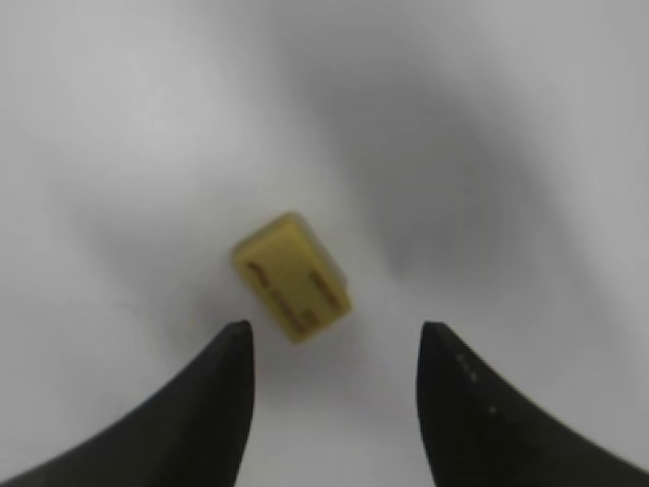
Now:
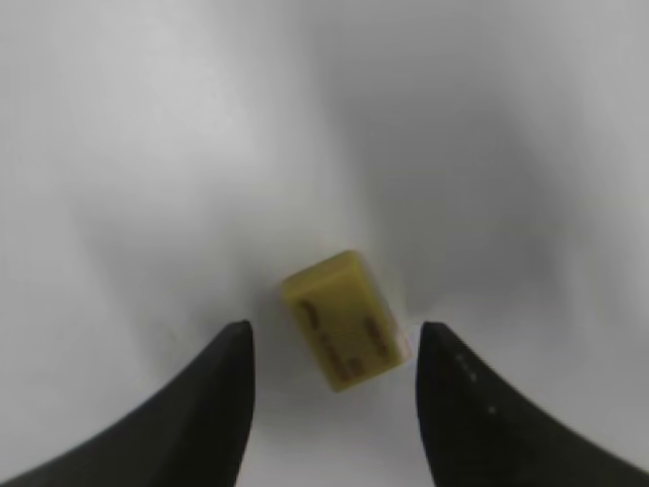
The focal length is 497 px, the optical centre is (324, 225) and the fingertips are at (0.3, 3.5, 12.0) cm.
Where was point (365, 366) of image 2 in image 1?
[318, 317]
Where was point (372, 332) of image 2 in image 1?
[319, 284]
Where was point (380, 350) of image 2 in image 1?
[329, 300]
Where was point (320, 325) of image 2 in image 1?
[269, 283]
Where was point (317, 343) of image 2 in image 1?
[270, 300]
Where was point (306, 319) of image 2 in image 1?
[255, 278]
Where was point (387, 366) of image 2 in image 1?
[337, 315]
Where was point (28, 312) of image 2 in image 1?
out of view
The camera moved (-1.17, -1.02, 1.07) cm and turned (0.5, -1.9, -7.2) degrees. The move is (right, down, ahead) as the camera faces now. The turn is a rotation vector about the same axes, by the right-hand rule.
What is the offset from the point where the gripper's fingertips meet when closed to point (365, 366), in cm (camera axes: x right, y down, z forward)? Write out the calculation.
Match in image 1: (318, 317)
Lens distortion: small
Without the rotation = (318, 317) rotated by (-0.5, 1.9, 7.2) degrees = (323, 321)
Parallax in y = 321 - 366 = -45 px
Pixels from centre = 321 - 225 = 96 px
Depth = (focal length * move down - pixels from centre * move ahead) / parallax = (497 * (-1.02) - 96 * 1.07) / (-45) = (-506.94 - 102.72) / (-45) = -609.66 / (-45) = 13.5 cm
Right of the camera = (x - centre x) * depth / focal length = (365 - 324) * 13.5 / 497 = 1.1 cm
Down from the camera = (y - centre y) * depth / focal length = (366 - 225) * 13.5 / 497 = 3.8 cm
Offset = (right, down, depth) - fingertips = (1.1, 3.8, 13.5) - (0.3, 3.5, 12.0) = (0.8, 0.3, 1.5) cm
Would closing now pinch that exact spot? maybe
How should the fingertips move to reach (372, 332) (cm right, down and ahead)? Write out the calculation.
Match in image 1: (319, 284)
Lens distortion: small
Without the rotation = (319, 284) rotated by (-0.5, 1.9, 7.2) degrees = (328, 288)
Parallax in x = 328 - 372 = -44 px
Pixels from centre = 328 - 324 = 4 px
Depth = (focal length * move right - pixels from centre * move ahead) / parallax = (497 * (-1.17) - 4 * 1.07) / (-44) = (-581.49 - 4.28) / (-44) = -585.77 / (-44) = 13.3 cm
Right of the camera = (x - centre x) * depth / focal length = (372 - 324) * 13.3 / 497 = 1.3 cm
Down from the camera = (y - centre y) * depth / focal length = (332 - 225) * 13.3 / 497 = 2.9 cm
Offset = (right, down, depth) - fingertips = (1.3, 2.9, 13.3) - (0.3, 3.5, 12.0) = (1.0, -0.6, 1.3) cm
Would closing now pinch that exact spot? maybe
